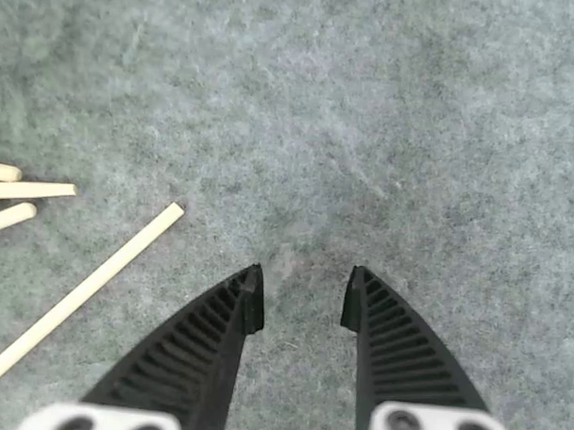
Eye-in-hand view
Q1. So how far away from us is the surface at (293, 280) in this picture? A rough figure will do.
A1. 16 cm

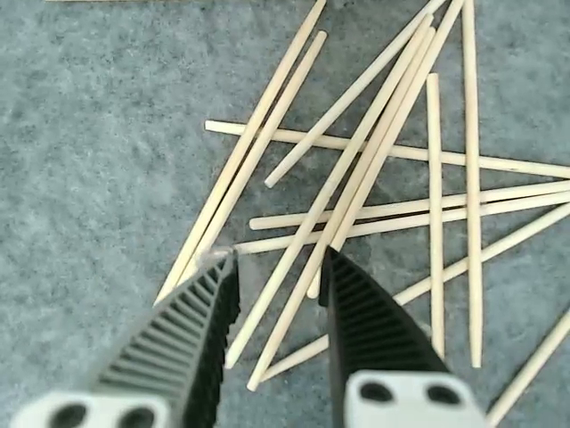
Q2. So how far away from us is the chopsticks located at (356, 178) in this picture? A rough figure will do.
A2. 19 cm

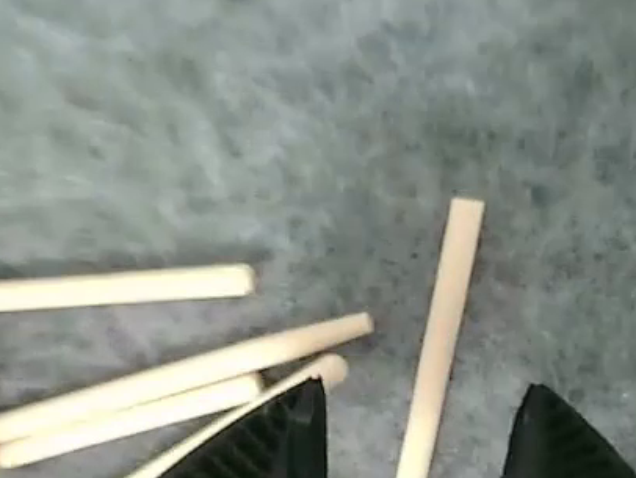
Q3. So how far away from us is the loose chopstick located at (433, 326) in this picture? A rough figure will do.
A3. 13 cm

